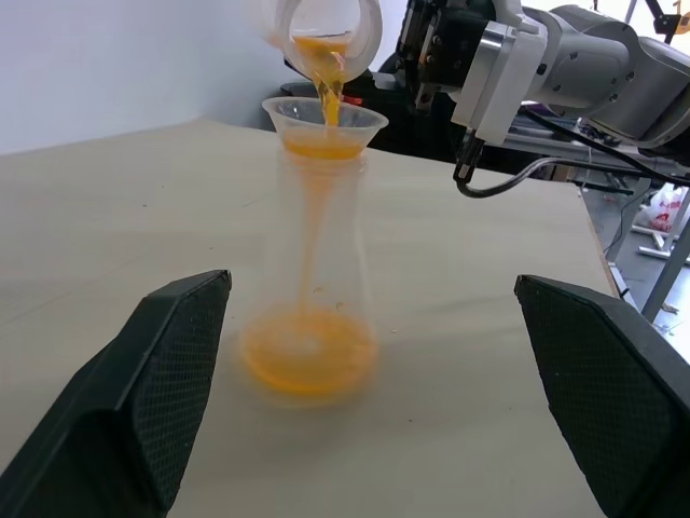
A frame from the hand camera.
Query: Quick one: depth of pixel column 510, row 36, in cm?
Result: Depth: 20.0 centimetres.
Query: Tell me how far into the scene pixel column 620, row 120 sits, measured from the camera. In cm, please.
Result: Depth: 26.5 centimetres.
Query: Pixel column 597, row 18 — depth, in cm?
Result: 23.3 centimetres.
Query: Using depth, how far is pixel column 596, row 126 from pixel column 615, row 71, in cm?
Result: It's about 4.3 centimetres.
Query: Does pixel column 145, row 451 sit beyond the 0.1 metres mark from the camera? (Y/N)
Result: N
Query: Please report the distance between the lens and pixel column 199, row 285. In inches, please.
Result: I'd estimate 3.4 inches.
